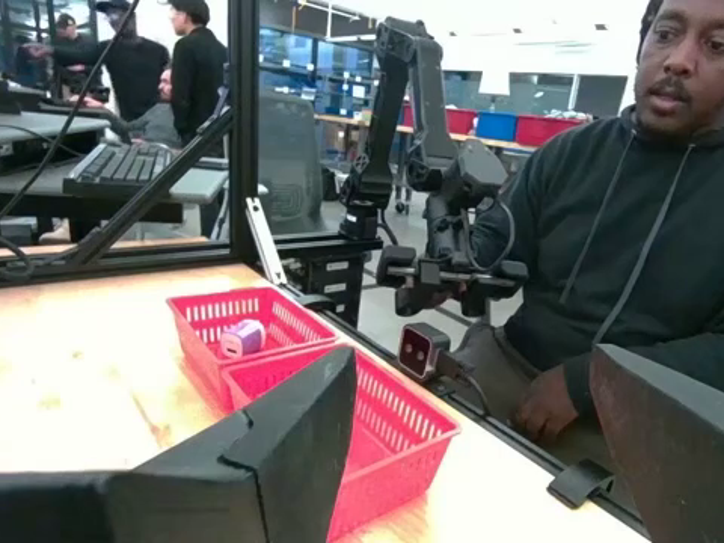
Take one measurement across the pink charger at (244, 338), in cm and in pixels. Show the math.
Physical span ≈ 4.4 cm
Endpoints: (220, 338), (264, 338)
Span in pixels = 264 - 220 = 44 px
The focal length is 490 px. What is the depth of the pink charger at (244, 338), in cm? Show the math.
Depth = focal length × physical span / span in pixels = 490 × 4.4 / 44 = 49.0 cm
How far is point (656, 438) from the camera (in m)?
0.08
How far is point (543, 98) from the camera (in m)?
4.09
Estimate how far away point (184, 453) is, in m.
0.06
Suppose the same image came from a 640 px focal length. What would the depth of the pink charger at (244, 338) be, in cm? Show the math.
Depth = focal length × physical span / span in pixels = 640 × 4.4 / 44 = 64.0 cm
